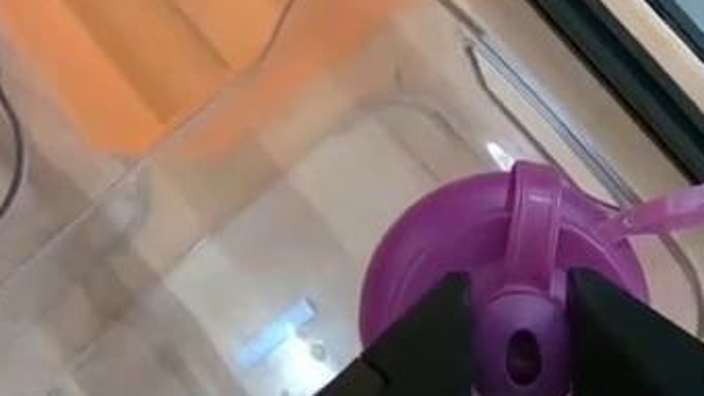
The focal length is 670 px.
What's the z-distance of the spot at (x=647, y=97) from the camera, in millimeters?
280 millimeters
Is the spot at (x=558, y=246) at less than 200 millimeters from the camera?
yes
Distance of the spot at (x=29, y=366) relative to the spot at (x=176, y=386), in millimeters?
69 millimeters
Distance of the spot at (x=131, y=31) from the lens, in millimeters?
345 millimeters
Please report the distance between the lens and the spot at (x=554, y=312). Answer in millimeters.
95 millimeters
